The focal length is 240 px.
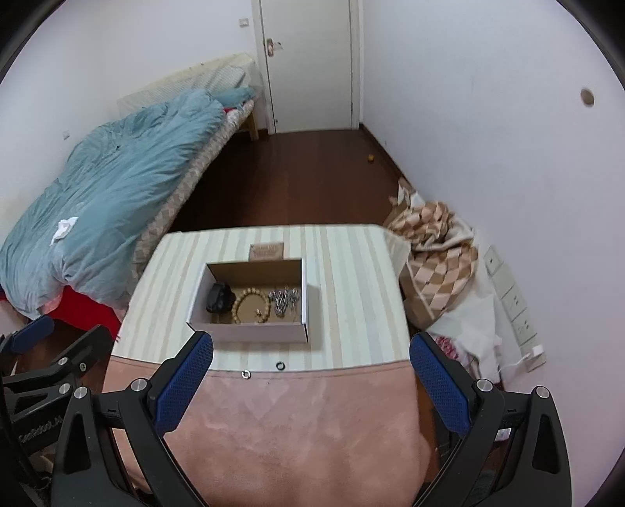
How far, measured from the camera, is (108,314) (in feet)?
1.609

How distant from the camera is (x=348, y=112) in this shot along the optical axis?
2074mm

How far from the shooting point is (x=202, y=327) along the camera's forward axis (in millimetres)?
330

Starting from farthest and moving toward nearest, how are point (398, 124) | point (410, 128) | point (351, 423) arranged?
point (398, 124)
point (410, 128)
point (351, 423)

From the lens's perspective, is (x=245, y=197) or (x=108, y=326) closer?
(x=108, y=326)

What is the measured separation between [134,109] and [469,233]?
9.586 feet

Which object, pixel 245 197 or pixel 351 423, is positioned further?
pixel 245 197

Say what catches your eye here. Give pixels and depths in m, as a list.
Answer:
- small tan card box (266, 250): 0.507 m
- blue duvet (116, 175): 0.624 m
- open cardboard box (250, 333): 0.342 m
- white door (308, 62): 1.639 m
- striped table (351, 273): 0.458 m
- checked blanket (437, 249): 0.768 m

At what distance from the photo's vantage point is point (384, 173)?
1.580 metres

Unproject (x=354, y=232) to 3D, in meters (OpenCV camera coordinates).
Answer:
(0.098, -0.072, 0.529)

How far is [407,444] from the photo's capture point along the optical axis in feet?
0.826

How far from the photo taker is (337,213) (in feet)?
4.262

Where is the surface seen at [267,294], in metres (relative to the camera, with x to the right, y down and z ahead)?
(-0.079, 0.054, 0.434)

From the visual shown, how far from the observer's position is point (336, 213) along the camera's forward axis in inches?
51.16

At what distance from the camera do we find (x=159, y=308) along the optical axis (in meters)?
0.421

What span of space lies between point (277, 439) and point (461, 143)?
1082 millimetres

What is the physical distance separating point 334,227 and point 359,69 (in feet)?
7.046

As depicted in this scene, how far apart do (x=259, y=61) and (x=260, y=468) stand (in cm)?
256.8
